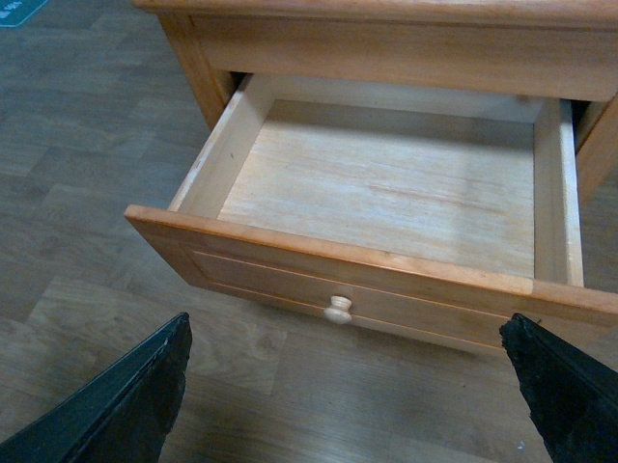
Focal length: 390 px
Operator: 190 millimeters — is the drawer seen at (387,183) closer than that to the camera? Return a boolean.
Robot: False
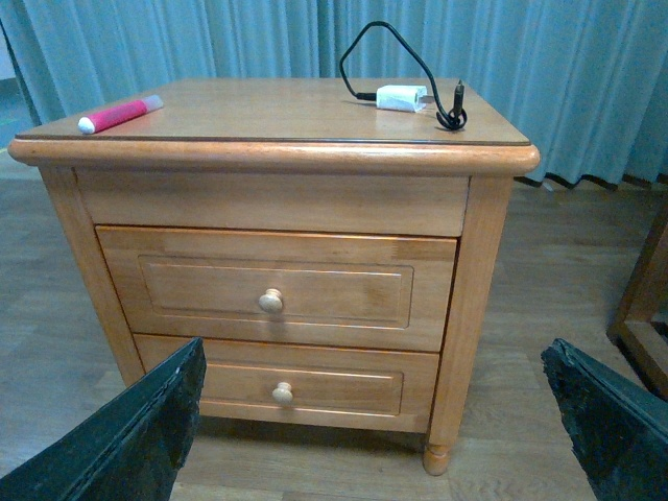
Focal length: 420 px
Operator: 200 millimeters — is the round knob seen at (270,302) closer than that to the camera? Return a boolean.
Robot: False
